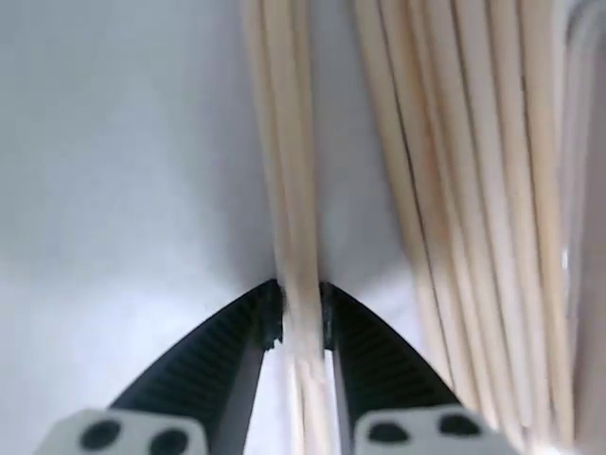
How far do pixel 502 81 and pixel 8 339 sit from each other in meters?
0.174

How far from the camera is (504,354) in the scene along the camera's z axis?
0.467ft

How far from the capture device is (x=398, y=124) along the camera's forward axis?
12.0cm

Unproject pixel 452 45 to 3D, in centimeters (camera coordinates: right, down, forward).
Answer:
(3.6, -4.7, 11.2)

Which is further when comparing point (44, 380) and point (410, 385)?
point (44, 380)

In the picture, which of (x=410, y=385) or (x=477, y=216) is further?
(x=477, y=216)

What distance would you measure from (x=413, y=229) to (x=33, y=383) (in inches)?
5.58

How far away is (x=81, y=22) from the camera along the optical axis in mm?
111

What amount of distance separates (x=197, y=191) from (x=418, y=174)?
0.067 m

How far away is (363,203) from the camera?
131mm

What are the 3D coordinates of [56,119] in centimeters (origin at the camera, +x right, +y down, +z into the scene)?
(-7.1, -3.0, 11.9)

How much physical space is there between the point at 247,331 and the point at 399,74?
7.9 cm

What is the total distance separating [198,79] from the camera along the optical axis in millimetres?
118

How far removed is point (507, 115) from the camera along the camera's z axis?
11.7 cm

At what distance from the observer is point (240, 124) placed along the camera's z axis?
0.122 m

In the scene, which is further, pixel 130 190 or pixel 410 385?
pixel 130 190

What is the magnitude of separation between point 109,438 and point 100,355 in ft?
0.282

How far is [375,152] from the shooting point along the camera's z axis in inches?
4.94

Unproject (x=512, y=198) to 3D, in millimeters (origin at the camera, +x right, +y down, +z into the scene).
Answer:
(58, -8, 125)

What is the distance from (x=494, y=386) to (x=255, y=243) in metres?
0.095

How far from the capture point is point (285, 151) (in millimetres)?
119
